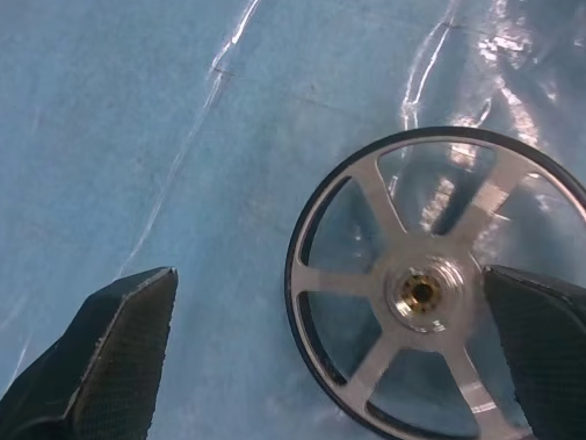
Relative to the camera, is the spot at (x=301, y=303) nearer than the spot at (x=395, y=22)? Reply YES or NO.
YES.

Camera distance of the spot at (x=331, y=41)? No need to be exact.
Its depth is about 163 mm.

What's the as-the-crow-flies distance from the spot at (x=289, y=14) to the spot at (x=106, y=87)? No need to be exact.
Close to 78 mm.

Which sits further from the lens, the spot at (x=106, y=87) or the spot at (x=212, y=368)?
The spot at (x=106, y=87) is the farther one.

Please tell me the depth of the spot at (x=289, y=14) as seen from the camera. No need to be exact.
That's 168 mm.

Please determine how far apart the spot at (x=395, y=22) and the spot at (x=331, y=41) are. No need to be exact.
~22 mm

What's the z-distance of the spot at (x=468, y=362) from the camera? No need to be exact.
It's about 109 mm away.

